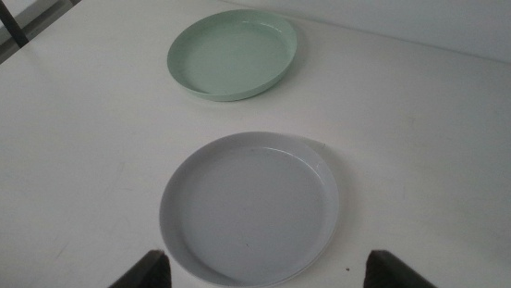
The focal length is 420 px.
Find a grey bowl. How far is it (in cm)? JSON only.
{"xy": [248, 206], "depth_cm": 45.6}
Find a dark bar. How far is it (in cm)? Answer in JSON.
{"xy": [6, 22], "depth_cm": 67.2}
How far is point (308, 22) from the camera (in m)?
0.65
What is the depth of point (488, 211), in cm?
41.5
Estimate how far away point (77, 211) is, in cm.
49.2
